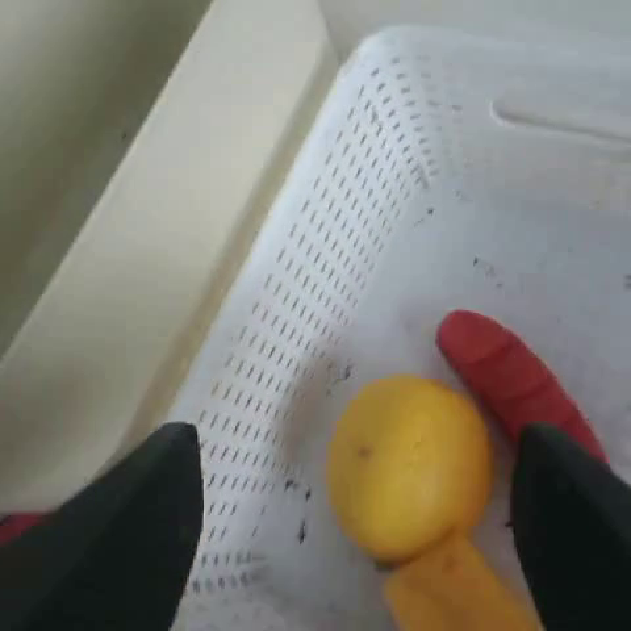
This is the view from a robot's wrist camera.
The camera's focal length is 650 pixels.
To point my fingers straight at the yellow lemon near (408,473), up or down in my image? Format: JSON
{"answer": "down"}
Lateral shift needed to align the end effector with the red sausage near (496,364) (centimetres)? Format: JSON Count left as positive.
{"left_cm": -5.1}
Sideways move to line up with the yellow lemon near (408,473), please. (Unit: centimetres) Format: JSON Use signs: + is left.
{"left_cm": -1.6}
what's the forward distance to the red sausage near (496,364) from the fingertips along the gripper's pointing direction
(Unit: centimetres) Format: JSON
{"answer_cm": 10.8}
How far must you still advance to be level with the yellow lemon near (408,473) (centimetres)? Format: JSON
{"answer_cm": 6.9}
